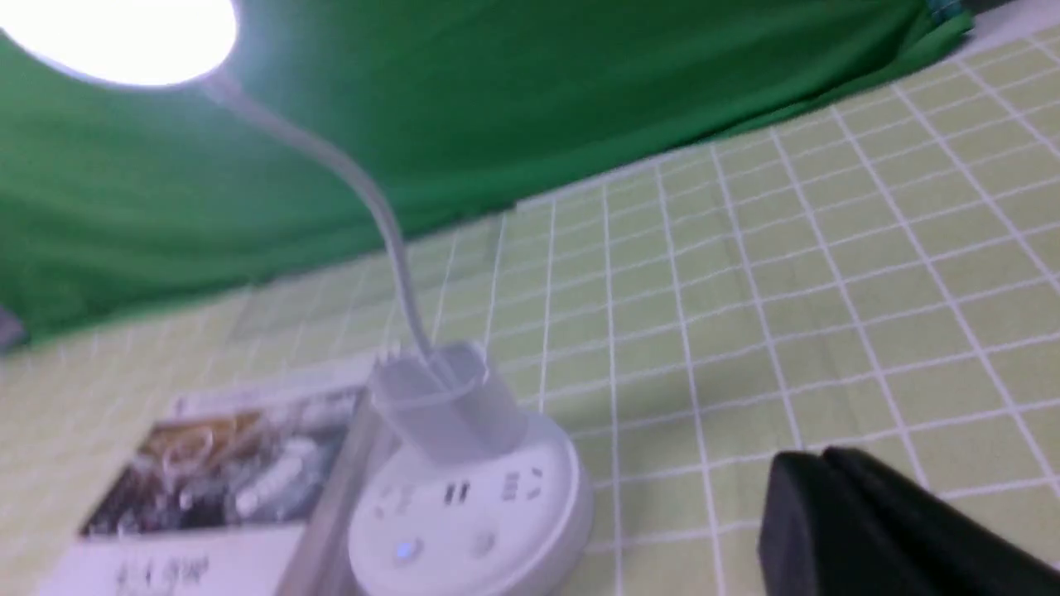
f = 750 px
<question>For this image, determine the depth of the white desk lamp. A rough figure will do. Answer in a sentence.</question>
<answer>The camera is separated from the white desk lamp by 396 mm.</answer>
